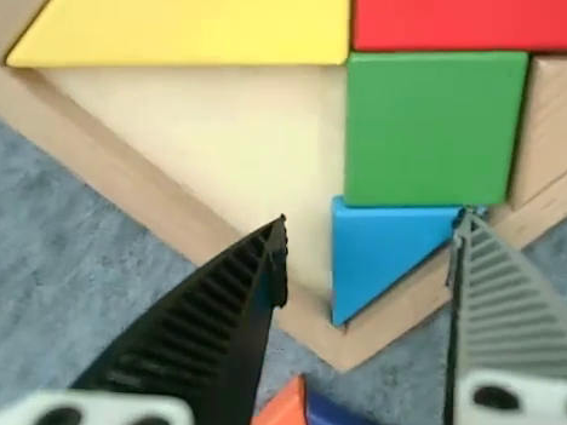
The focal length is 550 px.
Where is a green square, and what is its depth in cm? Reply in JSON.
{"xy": [431, 115], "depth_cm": 11.1}
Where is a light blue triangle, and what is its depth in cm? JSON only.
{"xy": [381, 242], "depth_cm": 12.4}
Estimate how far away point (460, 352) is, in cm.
8.3
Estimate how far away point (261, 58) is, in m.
0.105
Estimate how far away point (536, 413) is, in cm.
7.0
